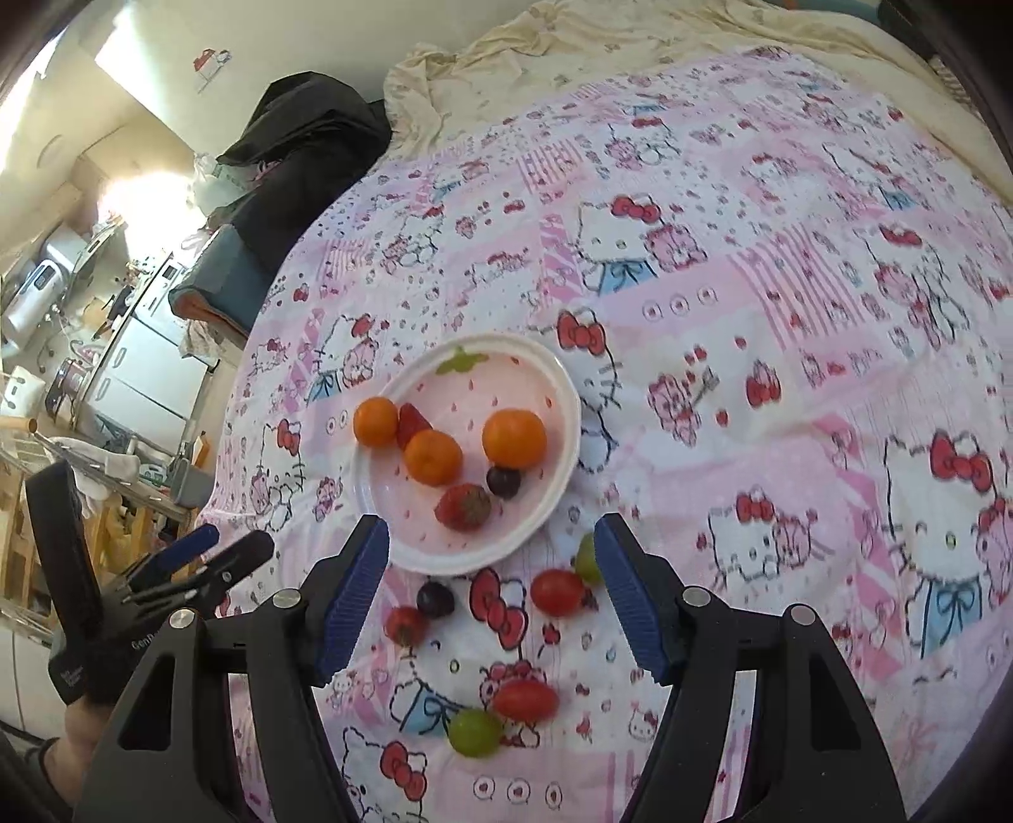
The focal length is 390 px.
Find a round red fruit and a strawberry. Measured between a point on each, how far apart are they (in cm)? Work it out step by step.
Round red fruit: at (557, 592), depth ≈ 20.3 cm
Strawberry: at (462, 509), depth ≈ 25.7 cm
Difference across the image ≈ 6.8 cm
Depth difference = 25.7 - 20.3 = 5.4 cm
Total distance = √(difference across the image² + depth difference²) = √(6.8² + 5.4²) = 8.7 cm
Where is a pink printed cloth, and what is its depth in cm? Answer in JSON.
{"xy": [765, 278], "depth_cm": 22.0}
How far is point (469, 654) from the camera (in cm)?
22.2
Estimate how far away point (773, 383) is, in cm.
20.0
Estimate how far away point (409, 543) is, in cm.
28.1
